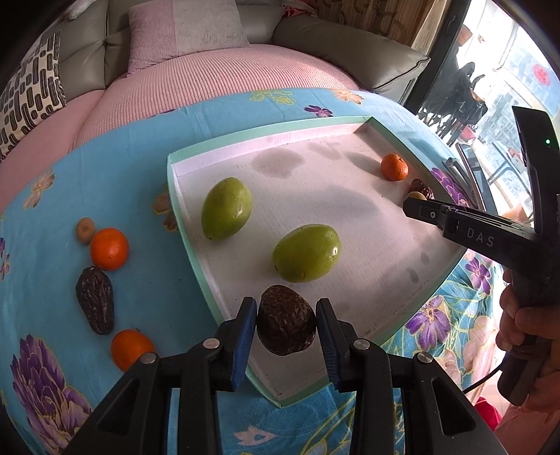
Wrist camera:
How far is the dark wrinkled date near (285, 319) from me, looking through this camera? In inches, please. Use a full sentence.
Along the camera's viewing axis, the dark wrinkled date near (285, 319) is 4.3 in out.
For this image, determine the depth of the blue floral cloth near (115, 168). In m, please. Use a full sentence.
Relative to the camera, the blue floral cloth near (115, 168) sits at a depth of 0.196 m.
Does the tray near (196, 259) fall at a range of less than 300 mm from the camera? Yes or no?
Yes.
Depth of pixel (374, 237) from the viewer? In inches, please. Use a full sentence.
Pixel (374, 237) is at a depth of 7.8 in.
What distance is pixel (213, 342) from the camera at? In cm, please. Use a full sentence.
From the lens, pixel (213, 342) is about 7.7 cm away.
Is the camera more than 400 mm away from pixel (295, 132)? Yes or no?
No.
